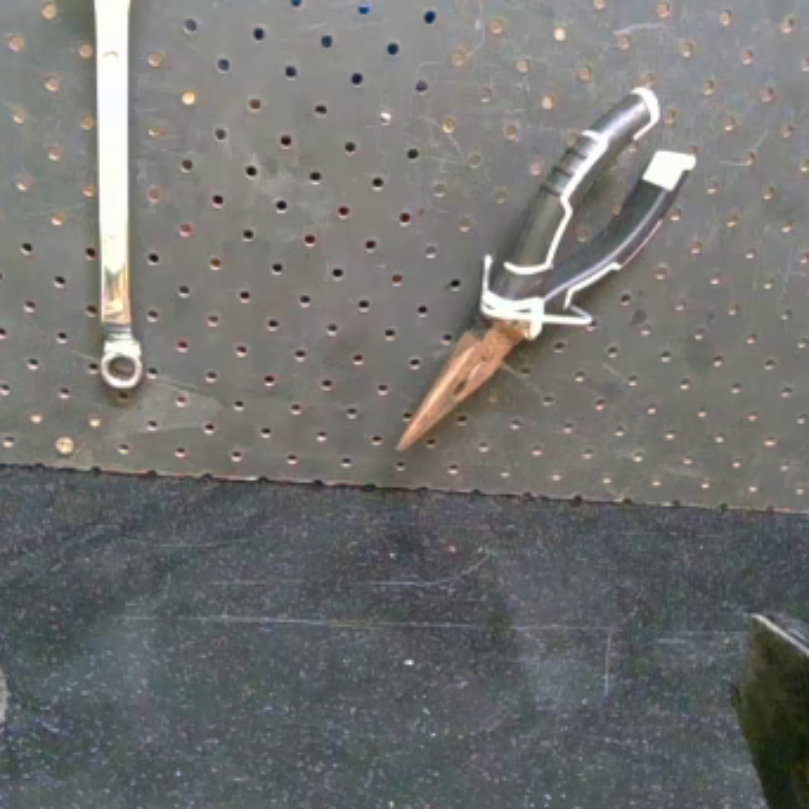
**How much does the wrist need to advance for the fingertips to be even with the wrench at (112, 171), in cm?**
Approx. 24.1 cm.

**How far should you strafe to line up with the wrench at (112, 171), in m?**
0.103 m left, more or less.

